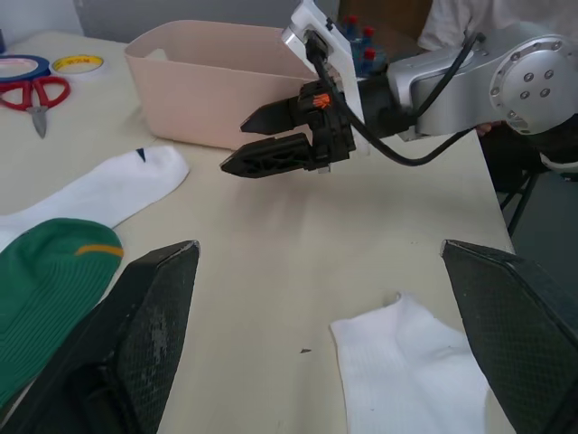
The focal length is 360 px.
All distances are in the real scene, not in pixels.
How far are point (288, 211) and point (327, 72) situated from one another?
0.458 feet

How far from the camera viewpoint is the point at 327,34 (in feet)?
0.730

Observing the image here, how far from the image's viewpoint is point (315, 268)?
0.284 meters

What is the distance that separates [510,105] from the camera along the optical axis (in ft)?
0.780

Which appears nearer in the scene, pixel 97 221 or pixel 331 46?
pixel 331 46

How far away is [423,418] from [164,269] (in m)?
0.191

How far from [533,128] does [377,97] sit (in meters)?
0.111

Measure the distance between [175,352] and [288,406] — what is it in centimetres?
15.1

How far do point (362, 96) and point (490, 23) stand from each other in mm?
875

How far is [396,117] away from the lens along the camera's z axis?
257 mm

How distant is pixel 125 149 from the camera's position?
1.343 ft

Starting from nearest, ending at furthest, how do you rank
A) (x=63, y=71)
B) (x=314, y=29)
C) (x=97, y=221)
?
1. (x=314, y=29)
2. (x=97, y=221)
3. (x=63, y=71)

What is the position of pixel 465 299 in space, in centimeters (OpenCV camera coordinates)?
(4.4, 2.1, 8.9)

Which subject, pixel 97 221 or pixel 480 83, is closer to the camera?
pixel 480 83

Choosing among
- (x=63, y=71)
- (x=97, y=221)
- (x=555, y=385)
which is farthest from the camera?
(x=63, y=71)

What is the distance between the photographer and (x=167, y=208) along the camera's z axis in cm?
33.3

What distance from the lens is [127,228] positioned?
0.308 metres

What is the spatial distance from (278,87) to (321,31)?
0.421 ft

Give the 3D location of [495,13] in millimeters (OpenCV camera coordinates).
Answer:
(510, -504, 880)

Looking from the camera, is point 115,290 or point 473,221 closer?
point 115,290

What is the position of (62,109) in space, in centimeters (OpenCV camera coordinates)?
(-30.2, -14.1, 47.0)

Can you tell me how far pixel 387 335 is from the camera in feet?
0.783

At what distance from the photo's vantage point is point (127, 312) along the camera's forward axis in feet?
0.201
